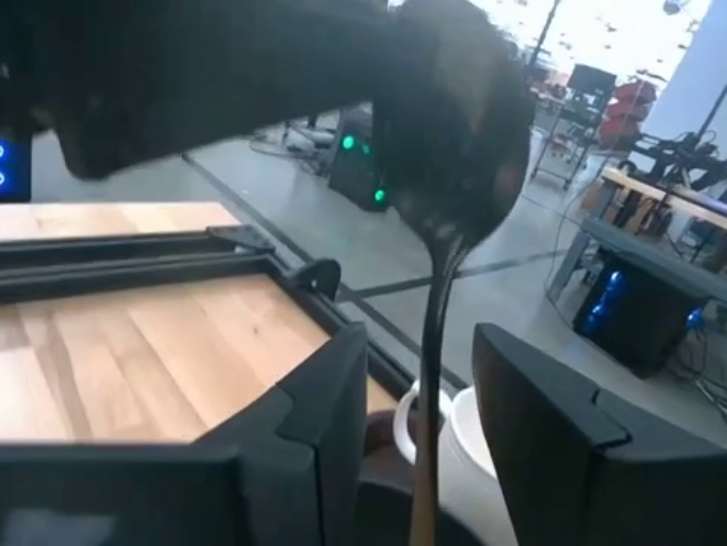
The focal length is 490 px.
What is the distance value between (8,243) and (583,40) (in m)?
4.570

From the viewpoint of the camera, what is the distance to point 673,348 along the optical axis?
2.430 metres

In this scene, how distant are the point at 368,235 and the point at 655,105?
2614 millimetres

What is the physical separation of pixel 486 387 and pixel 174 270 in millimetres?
447

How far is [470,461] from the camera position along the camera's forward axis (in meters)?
0.274

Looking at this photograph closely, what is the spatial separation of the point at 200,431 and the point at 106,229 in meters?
0.284

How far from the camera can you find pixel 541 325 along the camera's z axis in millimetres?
2678

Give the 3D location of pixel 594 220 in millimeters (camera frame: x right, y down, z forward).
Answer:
(1289, -292, 2690)

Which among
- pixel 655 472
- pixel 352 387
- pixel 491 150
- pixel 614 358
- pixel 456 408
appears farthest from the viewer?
pixel 614 358

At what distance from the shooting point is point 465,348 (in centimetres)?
223.8

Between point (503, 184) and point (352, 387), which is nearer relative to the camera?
point (352, 387)

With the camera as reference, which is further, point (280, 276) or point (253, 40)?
point (280, 276)

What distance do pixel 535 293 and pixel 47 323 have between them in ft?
9.748

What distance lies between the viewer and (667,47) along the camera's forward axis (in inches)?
144.98

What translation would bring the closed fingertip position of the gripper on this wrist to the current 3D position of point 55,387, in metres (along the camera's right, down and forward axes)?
(-0.227, 0.062, 0.235)

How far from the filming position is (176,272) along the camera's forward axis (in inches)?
19.32

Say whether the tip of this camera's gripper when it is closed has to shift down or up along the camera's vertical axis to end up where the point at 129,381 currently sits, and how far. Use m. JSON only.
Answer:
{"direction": "down", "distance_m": 0.063}

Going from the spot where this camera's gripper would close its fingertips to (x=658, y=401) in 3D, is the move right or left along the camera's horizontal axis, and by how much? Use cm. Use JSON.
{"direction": "right", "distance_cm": 142.6}

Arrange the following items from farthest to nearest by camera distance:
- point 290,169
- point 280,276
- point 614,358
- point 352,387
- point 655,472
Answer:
point 290,169, point 614,358, point 280,276, point 352,387, point 655,472

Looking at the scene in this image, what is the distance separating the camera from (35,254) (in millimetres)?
437

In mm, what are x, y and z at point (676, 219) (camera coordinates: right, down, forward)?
(1827, -314, 2792)

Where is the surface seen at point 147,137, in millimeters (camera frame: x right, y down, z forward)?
(-50, -32, 115)

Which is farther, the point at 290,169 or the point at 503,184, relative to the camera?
the point at 290,169

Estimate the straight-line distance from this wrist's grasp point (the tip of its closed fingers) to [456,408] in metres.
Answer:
0.210

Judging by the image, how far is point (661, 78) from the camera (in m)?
3.721

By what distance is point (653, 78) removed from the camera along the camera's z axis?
376.2cm

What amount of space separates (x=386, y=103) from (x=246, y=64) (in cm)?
3.3
